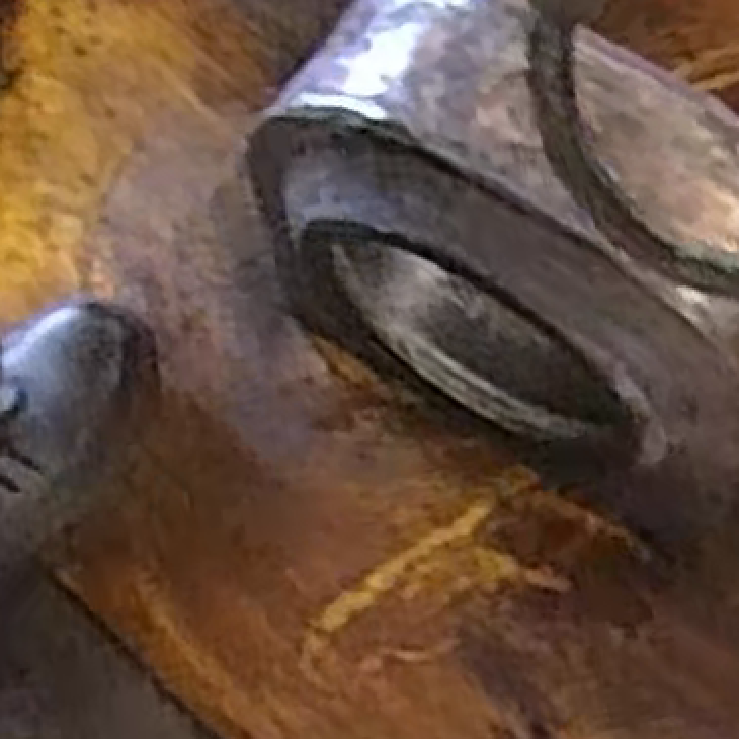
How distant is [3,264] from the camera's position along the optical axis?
0.983 m

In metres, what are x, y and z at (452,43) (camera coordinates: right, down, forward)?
(0.036, -0.143, 0.658)

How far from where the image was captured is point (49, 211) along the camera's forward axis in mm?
999

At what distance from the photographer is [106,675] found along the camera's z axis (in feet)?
2.871

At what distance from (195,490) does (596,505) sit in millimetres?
234

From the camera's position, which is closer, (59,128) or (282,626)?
(282,626)

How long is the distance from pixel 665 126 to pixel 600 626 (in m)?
0.334

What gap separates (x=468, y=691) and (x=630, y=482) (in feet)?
0.494

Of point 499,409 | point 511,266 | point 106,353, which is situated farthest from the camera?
point 106,353

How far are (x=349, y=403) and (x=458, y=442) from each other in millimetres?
70

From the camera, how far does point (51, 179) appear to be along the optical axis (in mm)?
1004

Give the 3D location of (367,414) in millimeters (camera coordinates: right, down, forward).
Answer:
(-1, 26, 926)

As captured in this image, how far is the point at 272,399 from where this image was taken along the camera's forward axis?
0.925m

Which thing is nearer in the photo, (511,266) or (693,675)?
(511,266)

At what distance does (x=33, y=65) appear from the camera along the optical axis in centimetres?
104.5

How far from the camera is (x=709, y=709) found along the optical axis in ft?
2.778

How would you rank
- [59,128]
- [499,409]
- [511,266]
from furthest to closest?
[59,128], [499,409], [511,266]

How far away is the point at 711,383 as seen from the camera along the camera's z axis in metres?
0.659

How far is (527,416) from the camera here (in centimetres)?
82.3

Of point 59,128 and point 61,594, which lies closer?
point 61,594

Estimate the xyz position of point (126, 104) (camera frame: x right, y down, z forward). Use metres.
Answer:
(-0.162, -0.177, 1.020)

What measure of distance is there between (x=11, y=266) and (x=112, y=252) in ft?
0.207

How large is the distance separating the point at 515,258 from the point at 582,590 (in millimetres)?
293
